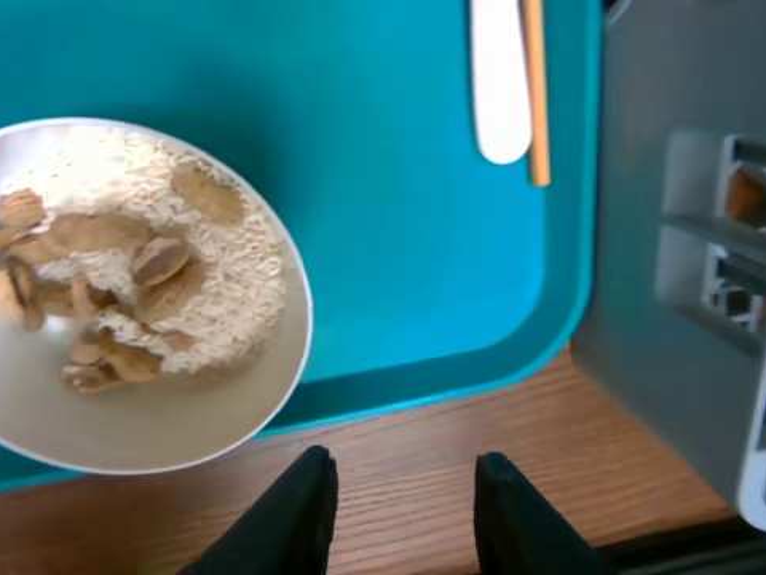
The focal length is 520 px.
fingers-to-wooden chopstick seen at (535, 174) vertical offset, tool frame: Up 2.1 cm.
the teal tray seen at (311, 88) horizontal offset from tool tip: Left 3.4 cm.
fingertips → the white bowl seen at (155, 428): 13.4 cm.
TCP correction for the white fork handle seen at (498, 56): Right 3.4 cm, up 6.5 cm.
axial distance tip to the white fork handle seen at (498, 56): 13.5 cm.
the wooden chopstick seen at (535, 174) horizontal offset from tool tip: Right 5.3 cm.
distance camera to the wooden chopstick seen at (535, 174): 21.0 cm.
